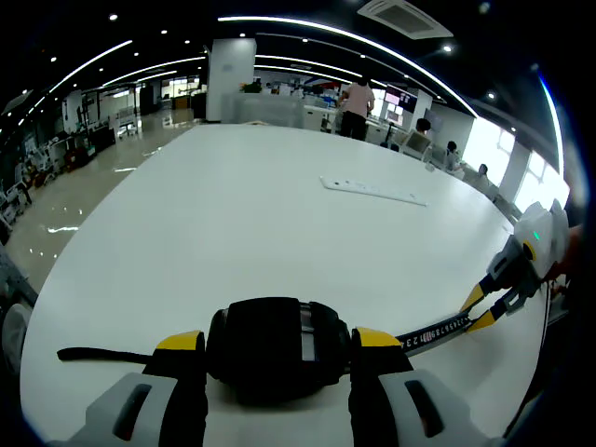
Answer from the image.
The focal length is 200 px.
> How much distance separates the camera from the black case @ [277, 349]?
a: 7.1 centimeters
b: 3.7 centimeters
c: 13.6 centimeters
a
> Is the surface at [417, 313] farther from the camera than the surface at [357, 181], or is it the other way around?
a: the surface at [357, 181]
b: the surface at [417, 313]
a
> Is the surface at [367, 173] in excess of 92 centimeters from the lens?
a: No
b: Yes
a
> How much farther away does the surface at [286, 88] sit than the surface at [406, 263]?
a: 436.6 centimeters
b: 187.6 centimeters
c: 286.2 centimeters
a
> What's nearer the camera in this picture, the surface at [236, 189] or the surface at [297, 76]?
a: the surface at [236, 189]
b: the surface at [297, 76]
a
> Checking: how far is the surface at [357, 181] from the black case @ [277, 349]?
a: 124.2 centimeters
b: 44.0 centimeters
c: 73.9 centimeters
b
